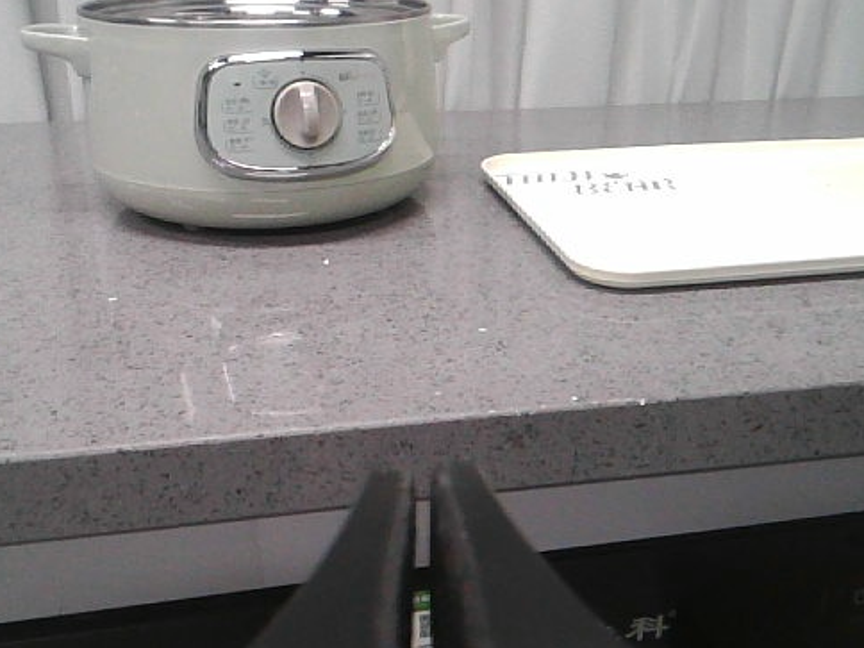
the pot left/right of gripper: left
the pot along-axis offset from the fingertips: 41.9 cm
